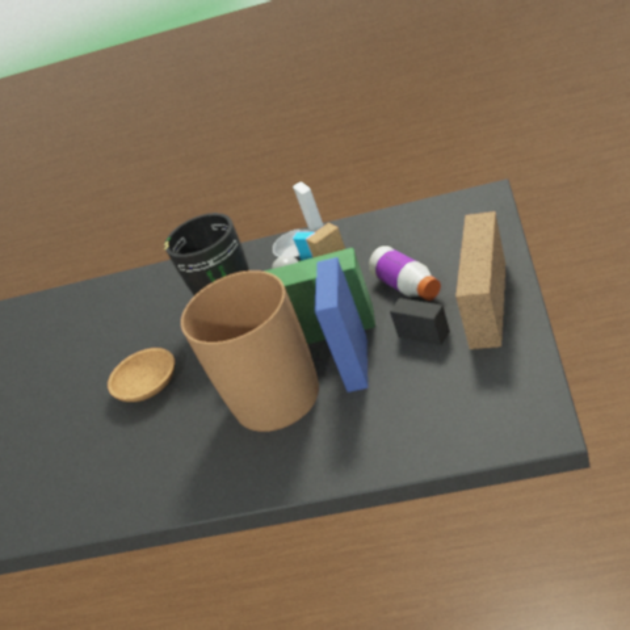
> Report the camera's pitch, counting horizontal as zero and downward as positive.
roughly 37 deg
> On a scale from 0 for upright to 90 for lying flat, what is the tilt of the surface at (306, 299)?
roughly 0 deg
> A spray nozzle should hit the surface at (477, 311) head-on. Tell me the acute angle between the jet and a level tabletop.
roughly 0 deg
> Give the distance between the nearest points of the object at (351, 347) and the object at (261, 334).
roughly 30 millimetres
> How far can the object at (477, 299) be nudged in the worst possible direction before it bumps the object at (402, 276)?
roughly 41 millimetres
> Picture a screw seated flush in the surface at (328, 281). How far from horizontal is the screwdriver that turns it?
roughly 90 deg
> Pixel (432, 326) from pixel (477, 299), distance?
roughly 79 millimetres
